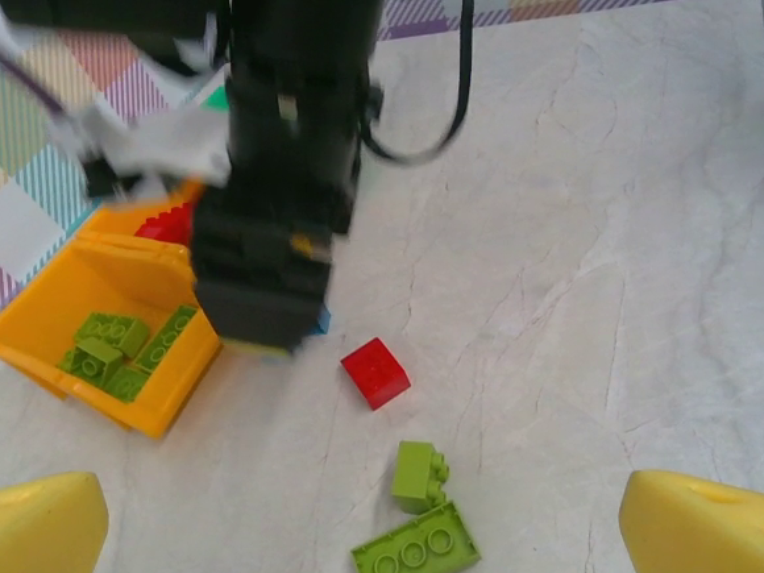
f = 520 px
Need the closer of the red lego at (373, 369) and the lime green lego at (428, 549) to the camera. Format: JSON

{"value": "lime green lego"}

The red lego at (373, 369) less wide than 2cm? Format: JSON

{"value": false}

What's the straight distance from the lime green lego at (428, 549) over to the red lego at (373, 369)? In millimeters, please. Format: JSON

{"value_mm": 117}

